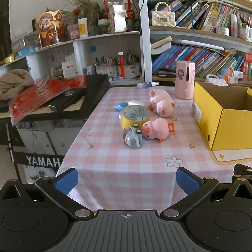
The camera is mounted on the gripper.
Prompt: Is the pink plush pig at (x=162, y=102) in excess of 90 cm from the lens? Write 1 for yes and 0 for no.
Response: 0

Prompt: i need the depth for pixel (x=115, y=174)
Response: The distance from the camera to pixel (x=115, y=174) is 31.6 cm.

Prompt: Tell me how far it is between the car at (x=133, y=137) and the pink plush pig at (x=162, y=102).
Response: The distance separating the car at (x=133, y=137) and the pink plush pig at (x=162, y=102) is roughly 18.6 cm.

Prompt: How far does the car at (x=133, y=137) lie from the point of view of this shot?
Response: The camera is separated from the car at (x=133, y=137) by 35.5 cm.

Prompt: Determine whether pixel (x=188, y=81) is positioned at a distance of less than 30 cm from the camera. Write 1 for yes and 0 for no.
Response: 0

